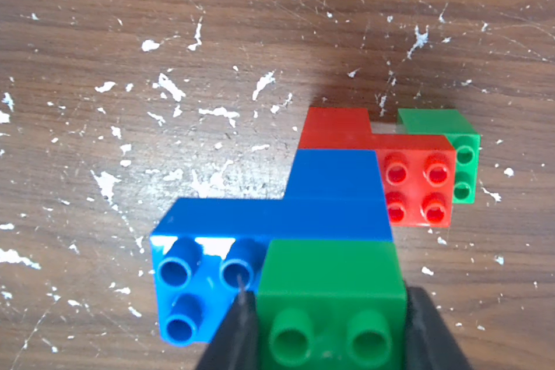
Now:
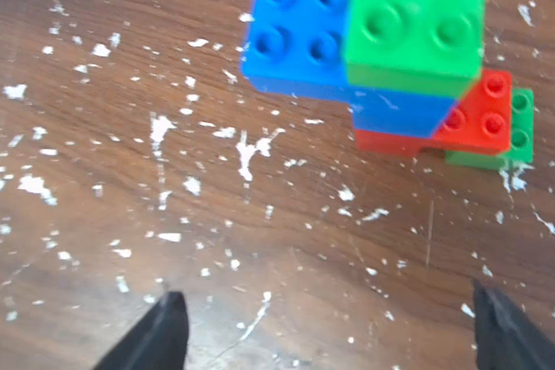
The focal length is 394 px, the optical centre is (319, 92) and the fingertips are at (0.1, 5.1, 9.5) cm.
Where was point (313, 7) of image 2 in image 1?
[219, 288]
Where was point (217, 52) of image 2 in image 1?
[132, 94]
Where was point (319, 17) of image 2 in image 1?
[229, 297]
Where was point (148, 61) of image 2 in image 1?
[59, 118]
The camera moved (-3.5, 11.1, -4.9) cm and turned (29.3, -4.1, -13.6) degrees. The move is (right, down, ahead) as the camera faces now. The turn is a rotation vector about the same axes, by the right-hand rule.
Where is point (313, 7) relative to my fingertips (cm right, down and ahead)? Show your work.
Same point in image 1: (219, 288)
Lens distortion: small
Without the rotation = (219, 288) rotated by (-29.3, 4.1, 13.6) degrees = (107, 601)
Disparity in y = 601 - 7 = 594 px
Pixels from centre = 601 - 92 = 509 px
Depth = (focal length * move down - pixels from centre * move ahead) / disparity = (394 * 11.1 - 509 * (-4.9)) / 594 = (4373.4 - (-2494.1)) / 594 = 6867.5 / 594 = 11.6 cm
Right of the camera ~ -0.2 cm
Down from the camera ~ -2.3 cm
From the fingertips = (right, down, depth) - fingertips = (-0.2, -2.3, 11.6) - (0.1, 5.1, 9.5) = (-0.3, -7.4, 2.1) cm
If I closed now, would that point be between the fingertips? no
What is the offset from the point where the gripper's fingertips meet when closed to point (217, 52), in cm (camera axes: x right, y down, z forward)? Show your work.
Same point in image 1: (132, 94)
Lens distortion: small
Without the rotation = (132, 94) rotated by (-29.3, 4.1, 13.6) degrees = (127, 261)
Disparity in y = 261 - 52 = 209 px
Pixels from centre = 261 - 92 = 169 px
Depth = (focal length * move down - pixels from centre * move ahead) / disparity = (394 * 11.1 - 169 * (-4.9)) / 209 = (4373.4 - (-828.1)) / 209 = 5201.5 / 209 = 24.9 cm
Right of the camera = (x - centre x) * depth / focal length = (217 - 319) * 24.9 / 394 = -6.4 cm
Down from the camera = (y - centre y) * depth / focal length = (52 - 92) * 24.9 / 394 = -2.5 cm
From the fingertips = (right, down, depth) - fingertips = (-6.4, -2.5, 24.9) - (0.1, 5.1, 9.5) = (-6.5, -7.6, 15.4) cm
If I closed now, would that point be between the fingertips? no
